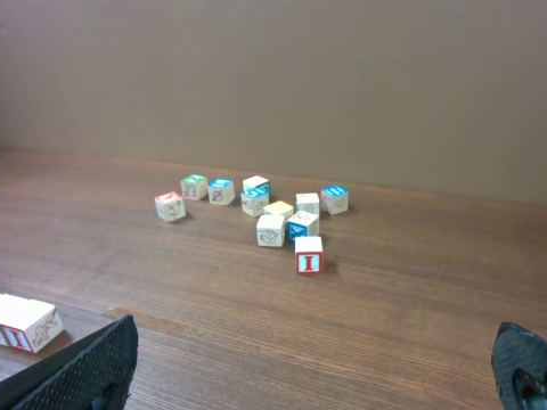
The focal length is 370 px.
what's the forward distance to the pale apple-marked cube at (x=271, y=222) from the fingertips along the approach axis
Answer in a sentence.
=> Moving straight along its axis, the tool tip reaches the level of the pale apple-marked cube at (x=271, y=222) after 335 millimetres.
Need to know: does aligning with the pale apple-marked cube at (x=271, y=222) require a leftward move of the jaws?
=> yes
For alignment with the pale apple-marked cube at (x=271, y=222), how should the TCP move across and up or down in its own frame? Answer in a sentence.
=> In the gripper's own frame, pointing the fingers straight at the pale apple-marked cube at (x=271, y=222) calls for a shift of 57 millimetres to the left and 140 millimetres down.
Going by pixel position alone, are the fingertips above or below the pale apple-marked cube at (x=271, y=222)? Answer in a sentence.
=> The fingertips appear below the pale apple-marked cube at (x=271, y=222) in the shot.
